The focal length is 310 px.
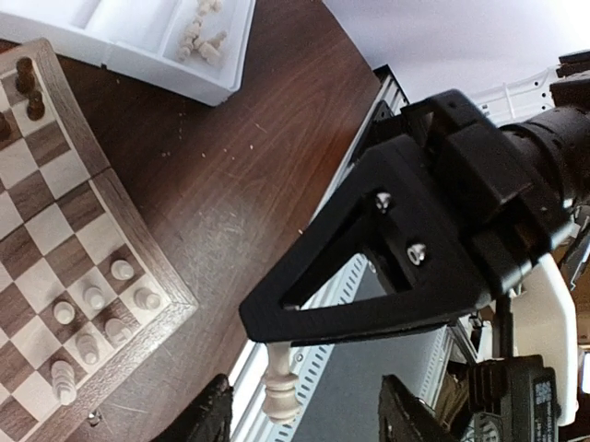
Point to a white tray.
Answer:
(138, 41)

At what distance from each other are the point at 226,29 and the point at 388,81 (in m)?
0.42

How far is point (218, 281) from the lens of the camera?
30.1cm

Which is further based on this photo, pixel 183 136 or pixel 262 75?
pixel 262 75

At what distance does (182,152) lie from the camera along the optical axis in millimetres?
288

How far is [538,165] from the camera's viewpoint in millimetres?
100

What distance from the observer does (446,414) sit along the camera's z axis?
2.534ft

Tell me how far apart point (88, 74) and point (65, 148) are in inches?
3.61

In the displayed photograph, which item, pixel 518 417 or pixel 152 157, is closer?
pixel 518 417

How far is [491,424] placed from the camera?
8.8cm

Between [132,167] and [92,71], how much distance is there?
0.352 ft

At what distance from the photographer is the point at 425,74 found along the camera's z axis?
613 millimetres

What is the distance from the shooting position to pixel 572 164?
3.96 inches

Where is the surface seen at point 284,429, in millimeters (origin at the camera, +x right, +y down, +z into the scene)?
(-24, 245, 327)

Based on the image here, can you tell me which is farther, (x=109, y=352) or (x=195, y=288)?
(x=195, y=288)

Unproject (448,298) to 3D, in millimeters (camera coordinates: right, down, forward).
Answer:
(42, 20, 82)

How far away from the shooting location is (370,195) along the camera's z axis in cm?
10.2

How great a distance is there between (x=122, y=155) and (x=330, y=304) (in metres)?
0.31
